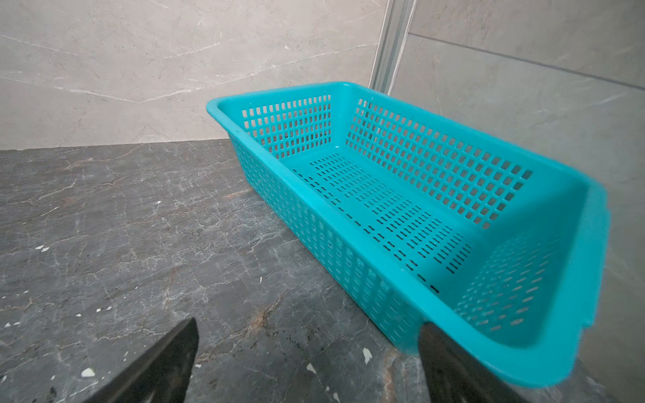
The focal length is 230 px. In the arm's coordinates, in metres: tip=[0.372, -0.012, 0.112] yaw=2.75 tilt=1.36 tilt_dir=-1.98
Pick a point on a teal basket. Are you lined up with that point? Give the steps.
Teal basket: pixel (435, 157)
Where the gripper would land if it went straight down: (295, 399)
Error right in the picture: about 0.176 m
Error up in the picture: about 0.231 m
Picture right, in the arm's axes = (cos(yaw), sin(yaw)) = (cos(2.75), sin(2.75)) = (-0.924, 0.382)
Picture up, in the arm's axes = (-sin(yaw), cos(yaw)) = (-0.382, -0.924)
Move = error right * picture right + error up * picture up = 0.176 * (-0.924, 0.382) + 0.231 * (-0.382, -0.924) = (-0.251, -0.146) m
Target = tip + move = (0.372, -0.012) + (-0.251, -0.146) = (0.121, -0.158) m
Distance to move = sqrt((-0.251)^2 + (-0.146)^2) = 0.290 m
Lined up (within 0.02 m)? 0.290 >= 0.02, so no
